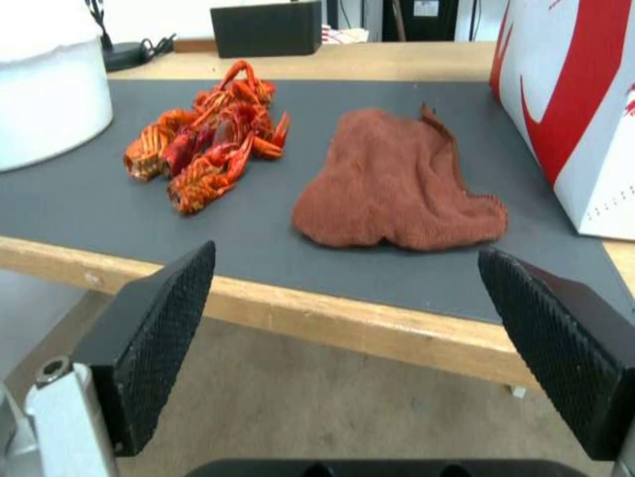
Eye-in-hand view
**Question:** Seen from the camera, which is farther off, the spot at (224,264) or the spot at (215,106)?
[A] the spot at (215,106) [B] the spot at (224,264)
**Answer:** [A]

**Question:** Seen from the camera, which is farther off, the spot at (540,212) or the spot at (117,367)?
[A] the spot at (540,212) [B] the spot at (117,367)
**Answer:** [A]

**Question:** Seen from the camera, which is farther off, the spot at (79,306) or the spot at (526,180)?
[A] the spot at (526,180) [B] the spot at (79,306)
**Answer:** [B]

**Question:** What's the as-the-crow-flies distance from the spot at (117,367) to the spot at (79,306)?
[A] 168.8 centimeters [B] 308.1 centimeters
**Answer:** [A]

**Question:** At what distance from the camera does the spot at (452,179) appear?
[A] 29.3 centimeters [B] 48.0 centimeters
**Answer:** [A]

